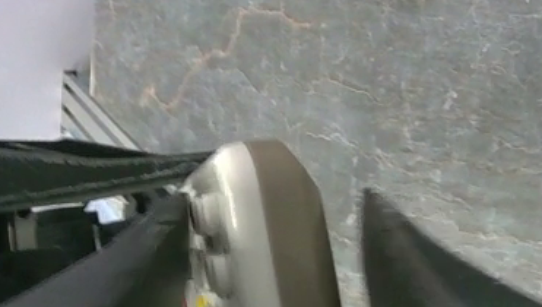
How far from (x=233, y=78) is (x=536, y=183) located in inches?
9.70

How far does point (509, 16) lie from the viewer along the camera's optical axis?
0.896 ft

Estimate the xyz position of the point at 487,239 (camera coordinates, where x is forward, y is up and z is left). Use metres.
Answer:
(0.299, -0.040, -0.103)

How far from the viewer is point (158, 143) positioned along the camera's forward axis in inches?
22.74

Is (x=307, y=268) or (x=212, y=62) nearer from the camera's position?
(x=307, y=268)

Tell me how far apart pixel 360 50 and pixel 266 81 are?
0.094m

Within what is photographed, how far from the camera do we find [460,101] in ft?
0.986

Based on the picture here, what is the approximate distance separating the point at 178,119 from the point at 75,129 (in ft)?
0.871

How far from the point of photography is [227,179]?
115 millimetres

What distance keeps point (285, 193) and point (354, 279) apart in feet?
0.921

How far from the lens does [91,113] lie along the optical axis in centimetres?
70.8

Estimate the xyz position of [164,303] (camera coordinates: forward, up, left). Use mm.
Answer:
(117, -27, 20)

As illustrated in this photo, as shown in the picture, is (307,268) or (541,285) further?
(541,285)

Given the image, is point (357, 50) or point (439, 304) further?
point (357, 50)

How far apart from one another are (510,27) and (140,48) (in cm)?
38.6

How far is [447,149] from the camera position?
0.311 m

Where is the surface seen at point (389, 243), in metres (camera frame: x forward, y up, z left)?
(0.112, -0.016, -0.021)

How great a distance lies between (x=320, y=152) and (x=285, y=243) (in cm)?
28.1

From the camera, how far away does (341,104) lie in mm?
369

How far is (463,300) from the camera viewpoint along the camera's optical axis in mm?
83

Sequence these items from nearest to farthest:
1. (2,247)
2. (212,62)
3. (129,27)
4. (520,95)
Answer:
(2,247) → (520,95) → (212,62) → (129,27)

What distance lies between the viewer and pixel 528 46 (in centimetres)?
26.7

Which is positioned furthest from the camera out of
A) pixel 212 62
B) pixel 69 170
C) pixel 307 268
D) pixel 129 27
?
pixel 129 27
